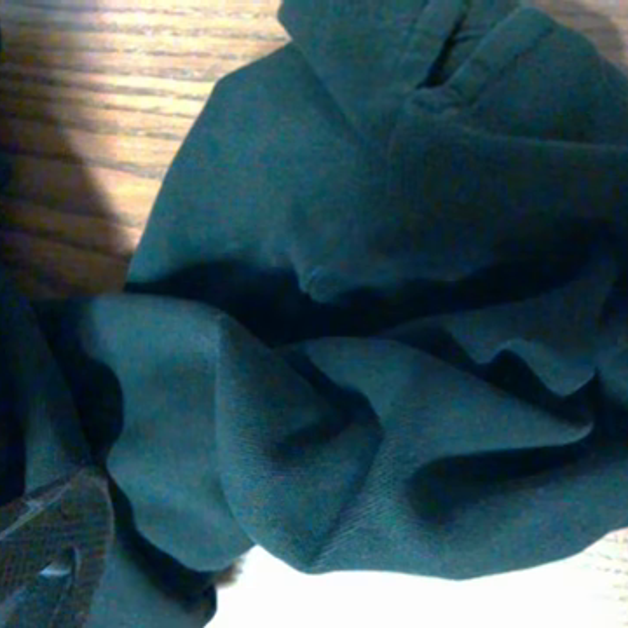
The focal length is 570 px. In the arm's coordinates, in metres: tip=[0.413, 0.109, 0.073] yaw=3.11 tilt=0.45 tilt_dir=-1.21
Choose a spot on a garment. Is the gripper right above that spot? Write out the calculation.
Garment: pixel (417, 363)
Spot straight below the gripper: (419, 461)
Gap right in the picture ≈ -0.002 m
Gap up in the picture ≈ 0.022 m
Picture right, in the arm's axes = (cos(yaw), sin(yaw)) = (cos(3.11), sin(3.11)) = (-1.000, 0.032)
Picture up, in the arm's axes = (-sin(yaw), cos(yaw)) = (-0.032, -1.000)
Move = gap right × picture right + gap up × picture up = -0.002 × (-1.000, 0.032) + 0.022 × (-0.032, -1.000) = (0.001, -0.022) m
Goal = tip + move = (0.413, 0.109) + (0.001, -0.022) = (0.414, 0.087) m
Length of the move = √(0.001² + (-0.022)²) = 0.022 m
Lined up (within 0.02 m)? 0.022 ≥ 0.02, so no
